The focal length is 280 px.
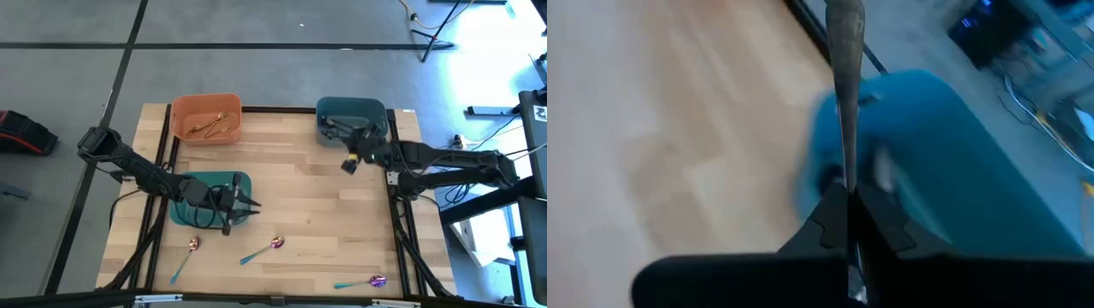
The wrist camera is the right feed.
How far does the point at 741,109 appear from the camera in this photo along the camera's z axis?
324mm

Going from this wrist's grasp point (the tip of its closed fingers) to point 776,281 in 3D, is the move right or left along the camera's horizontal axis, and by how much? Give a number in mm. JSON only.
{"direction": "left", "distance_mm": 16}

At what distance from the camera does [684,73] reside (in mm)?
320

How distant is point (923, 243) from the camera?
63mm

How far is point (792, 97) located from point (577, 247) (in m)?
0.26

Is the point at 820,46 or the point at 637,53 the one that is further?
the point at 820,46

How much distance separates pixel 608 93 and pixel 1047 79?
117.00 inches

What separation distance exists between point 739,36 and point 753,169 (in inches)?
7.98

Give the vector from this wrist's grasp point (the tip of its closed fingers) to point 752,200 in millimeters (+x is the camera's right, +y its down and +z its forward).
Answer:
(-80, 28, 168)

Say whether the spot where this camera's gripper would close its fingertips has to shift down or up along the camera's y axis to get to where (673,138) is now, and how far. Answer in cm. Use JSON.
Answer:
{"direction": "up", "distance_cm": 3.5}

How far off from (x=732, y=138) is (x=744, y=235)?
0.11 meters

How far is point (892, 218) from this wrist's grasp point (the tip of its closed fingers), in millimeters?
35

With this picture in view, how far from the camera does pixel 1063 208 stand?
193.9 cm

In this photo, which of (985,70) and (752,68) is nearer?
(752,68)

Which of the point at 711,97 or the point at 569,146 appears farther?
the point at 711,97

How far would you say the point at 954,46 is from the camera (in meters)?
2.49

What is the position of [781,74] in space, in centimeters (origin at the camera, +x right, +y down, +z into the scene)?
(-5.3, -10.9, 37.6)

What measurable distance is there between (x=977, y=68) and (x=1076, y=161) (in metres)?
1.13

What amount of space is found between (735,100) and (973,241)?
1.073 ft

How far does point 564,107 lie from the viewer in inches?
10.01

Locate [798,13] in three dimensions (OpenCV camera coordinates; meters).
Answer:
(-0.036, -0.224, 0.442)

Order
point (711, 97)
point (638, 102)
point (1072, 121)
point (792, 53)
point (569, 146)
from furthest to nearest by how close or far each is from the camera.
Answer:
point (1072, 121)
point (792, 53)
point (711, 97)
point (638, 102)
point (569, 146)

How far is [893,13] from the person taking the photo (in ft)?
7.79

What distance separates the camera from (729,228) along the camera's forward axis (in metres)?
0.26

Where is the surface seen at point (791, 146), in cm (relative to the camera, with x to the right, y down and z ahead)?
(-3.5, -0.9, 32.4)

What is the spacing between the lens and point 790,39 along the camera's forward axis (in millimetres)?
416

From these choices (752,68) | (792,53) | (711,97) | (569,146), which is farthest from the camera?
(792,53)
